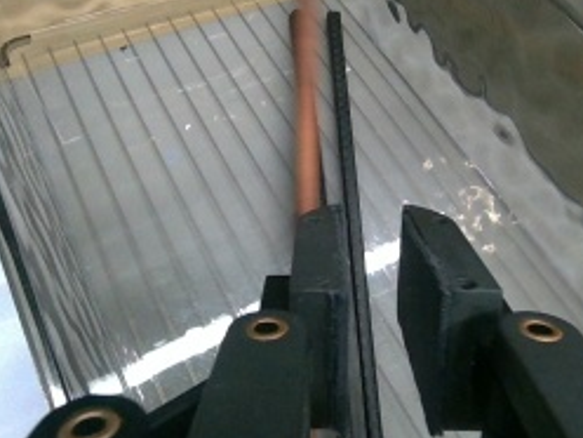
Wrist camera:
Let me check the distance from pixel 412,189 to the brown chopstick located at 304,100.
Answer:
About 5.8 centimeters.
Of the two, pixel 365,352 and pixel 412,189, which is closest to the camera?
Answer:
Pixel 365,352.
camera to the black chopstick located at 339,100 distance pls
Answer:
About 21.2 centimeters.
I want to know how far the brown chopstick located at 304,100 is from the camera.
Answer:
About 21.0 centimeters.
